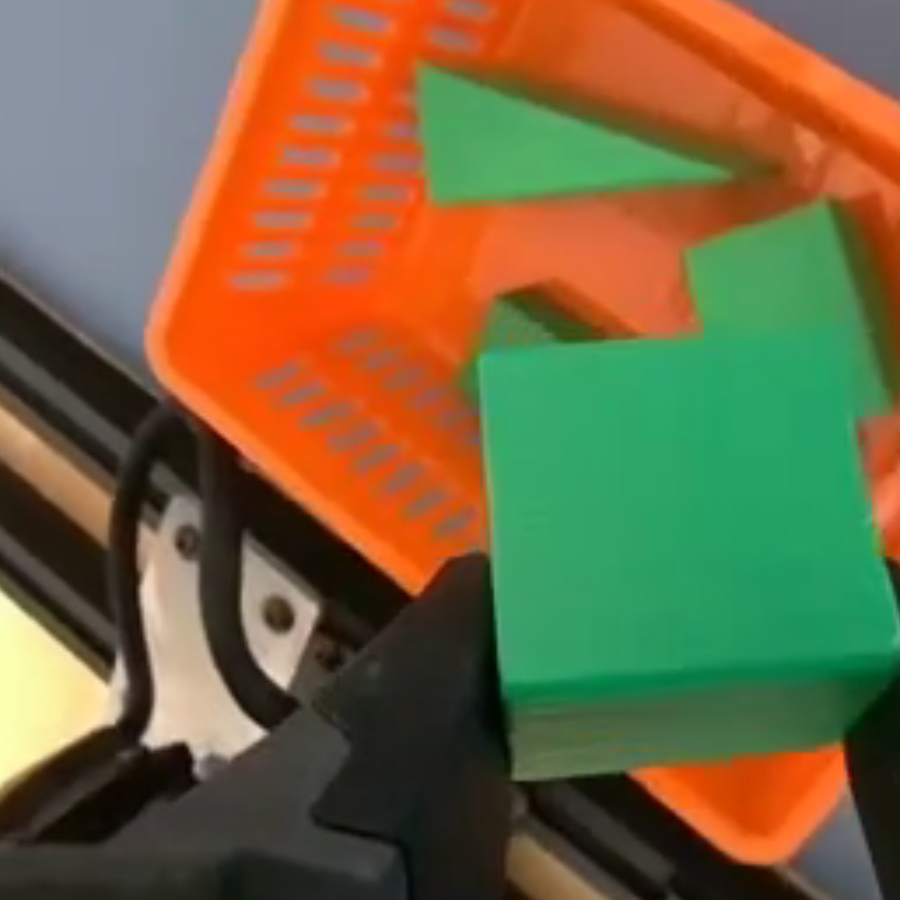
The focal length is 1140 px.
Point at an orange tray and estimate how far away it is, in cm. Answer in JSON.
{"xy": [351, 15], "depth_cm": 20.3}
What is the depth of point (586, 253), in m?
0.24
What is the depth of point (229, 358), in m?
0.23
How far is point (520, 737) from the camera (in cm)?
9.2
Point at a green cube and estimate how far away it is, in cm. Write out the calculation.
Location: (691, 544)
Endpoints: (493, 568), (873, 530)
Apparent size = sqrt((873 - 493)^2 + (568 - 530)^2) = 382 px
True size ≈ 3.0 cm
Distance from the camera = focal length * true size / apparent size = 1140 * 3.0 / 382 = 9.0 cm
